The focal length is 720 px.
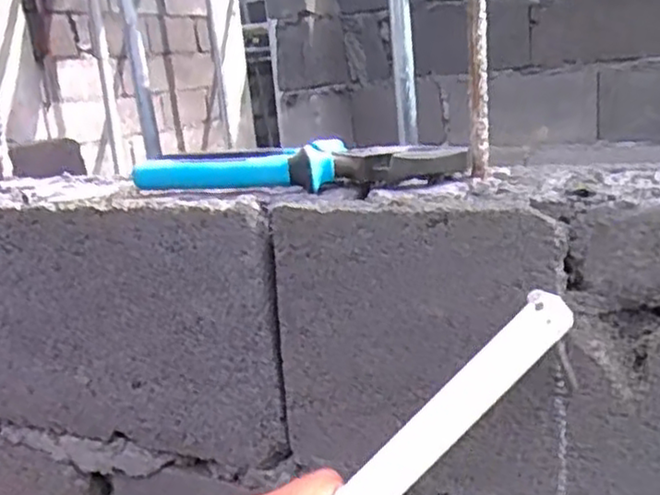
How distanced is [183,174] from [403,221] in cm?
17.3

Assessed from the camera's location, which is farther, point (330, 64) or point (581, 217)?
point (330, 64)

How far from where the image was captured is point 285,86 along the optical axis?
212.7 centimetres

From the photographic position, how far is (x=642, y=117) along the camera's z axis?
6.024ft

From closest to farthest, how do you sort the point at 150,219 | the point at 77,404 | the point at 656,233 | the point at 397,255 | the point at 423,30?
1. the point at 656,233
2. the point at 397,255
3. the point at 150,219
4. the point at 77,404
5. the point at 423,30

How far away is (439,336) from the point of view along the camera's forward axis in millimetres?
409

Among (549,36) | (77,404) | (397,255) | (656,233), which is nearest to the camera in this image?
(656,233)

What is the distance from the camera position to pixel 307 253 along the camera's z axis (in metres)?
0.436

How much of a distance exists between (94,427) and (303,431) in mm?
192

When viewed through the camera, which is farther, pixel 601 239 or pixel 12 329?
pixel 12 329

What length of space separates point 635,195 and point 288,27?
1850 mm

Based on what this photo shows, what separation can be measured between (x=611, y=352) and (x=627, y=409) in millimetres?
30

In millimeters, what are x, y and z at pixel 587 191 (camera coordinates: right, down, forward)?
(137, -30, 381)

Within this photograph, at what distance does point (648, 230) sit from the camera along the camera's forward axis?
367mm

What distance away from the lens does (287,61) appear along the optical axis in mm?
2085

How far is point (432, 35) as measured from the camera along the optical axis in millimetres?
2104

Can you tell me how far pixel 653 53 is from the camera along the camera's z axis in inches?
70.49

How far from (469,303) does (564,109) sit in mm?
1677

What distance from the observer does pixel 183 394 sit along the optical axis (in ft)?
1.678

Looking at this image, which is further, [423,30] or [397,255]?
[423,30]

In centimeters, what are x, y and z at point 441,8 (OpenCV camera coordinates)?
(32.1, -68.5, 205.3)

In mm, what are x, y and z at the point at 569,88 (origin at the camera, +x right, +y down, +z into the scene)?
(638, -425, 1906)

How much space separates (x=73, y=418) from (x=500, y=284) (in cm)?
37.3
